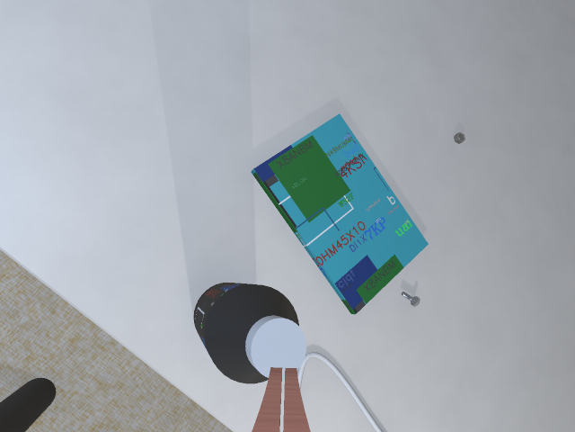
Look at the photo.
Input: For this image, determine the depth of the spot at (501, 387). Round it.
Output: 17 in, roughly.
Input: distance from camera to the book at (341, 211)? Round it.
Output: That's 15 in.
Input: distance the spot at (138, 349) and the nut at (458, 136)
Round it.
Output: 18 in
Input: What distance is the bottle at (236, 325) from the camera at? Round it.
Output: I'd estimate 8 in.
